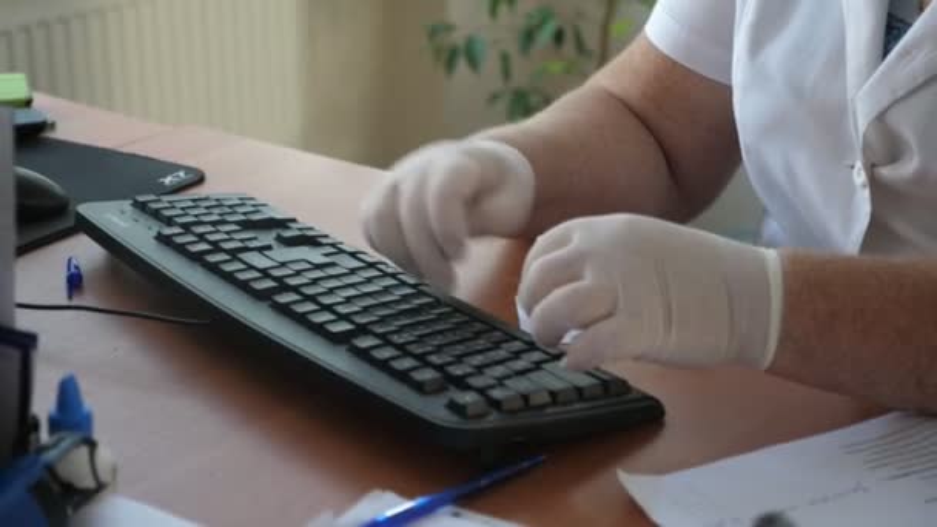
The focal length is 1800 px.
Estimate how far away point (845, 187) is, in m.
1.344
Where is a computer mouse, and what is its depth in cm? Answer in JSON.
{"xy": [37, 196], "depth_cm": 133.0}
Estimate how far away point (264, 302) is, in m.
1.125
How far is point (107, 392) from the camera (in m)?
1.072
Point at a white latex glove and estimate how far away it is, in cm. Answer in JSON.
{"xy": [652, 295], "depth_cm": 104.9}
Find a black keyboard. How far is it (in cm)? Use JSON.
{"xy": [364, 324], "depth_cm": 108.8}
